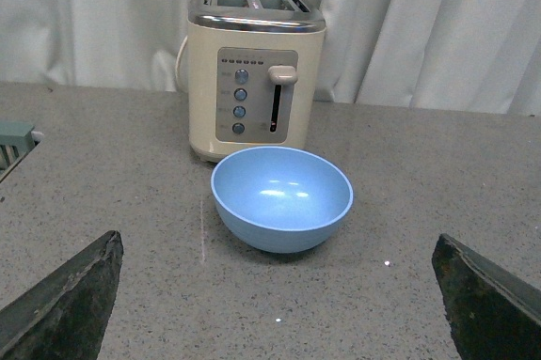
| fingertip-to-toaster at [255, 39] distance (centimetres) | 33.1 |
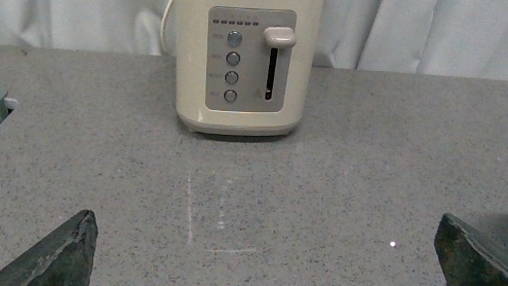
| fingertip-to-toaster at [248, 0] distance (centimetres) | 33.1 |
